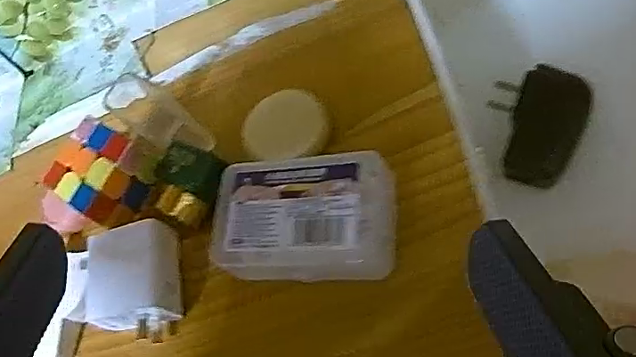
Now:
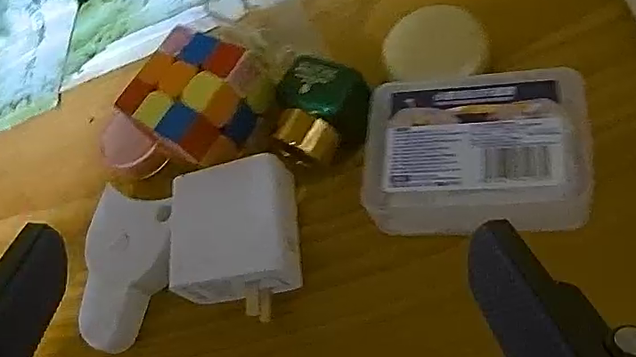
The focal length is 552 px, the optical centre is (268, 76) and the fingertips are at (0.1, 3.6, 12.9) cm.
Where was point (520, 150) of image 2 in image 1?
[322, 221]
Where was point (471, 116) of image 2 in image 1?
[290, 192]
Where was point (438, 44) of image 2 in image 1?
[284, 124]
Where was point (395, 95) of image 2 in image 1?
[238, 175]
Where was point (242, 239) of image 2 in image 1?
[133, 284]
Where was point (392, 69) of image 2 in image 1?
[247, 147]
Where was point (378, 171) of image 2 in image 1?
[222, 235]
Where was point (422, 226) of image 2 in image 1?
[262, 275]
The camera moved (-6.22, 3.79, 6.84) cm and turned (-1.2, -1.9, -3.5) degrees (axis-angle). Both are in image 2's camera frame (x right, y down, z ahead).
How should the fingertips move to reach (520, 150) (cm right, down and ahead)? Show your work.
In image 1: (322, 221)
Lens distortion: too large to triangulate
Depth by eye ≈ 18.6 cm
Right of the camera ≈ 9.2 cm
Down from the camera ≈ 2.7 cm
Offset = (right, down, depth) - fingertips = (9.2, 2.7, 18.6) - (0.1, 3.6, 12.9) = (9.1, -0.9, 5.7) cm
Between the fingers? no
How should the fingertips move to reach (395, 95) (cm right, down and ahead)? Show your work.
In image 1: (238, 175)
Lens distortion: small
With the camera's turn undone = (238, 175) rotated by (1.2, 1.9, 3.5) degrees = (251, 162)
Parallax in x = 251 - 395 = -144 px
Pixels from centre = 251 - 268 = -17 px
Depth = (focal length * move right - pixels from centre * move ahead) / parallax = (552 * (-6.22) - (-17) * 6.84) / (-144) = (-3433.44 - (-116.28)) / (-144) = -3317.16 / (-144) = 23.0 cm
Right of the camera = (x - centre x) * depth / focal length = (395 - 268) * 23.0 / 552 = 5.3 cm
Down from the camera = (y - centre y) * depth / focal length = (95 - 76) * 23.0 / 552 = 0.8 cm
Offset = (right, down, depth) - fingertips = (5.3, 0.8, 23.0) - (0.1, 3.6, 12.9) = (5.2, -2.8, 10.1) cm
Between the fingers? no
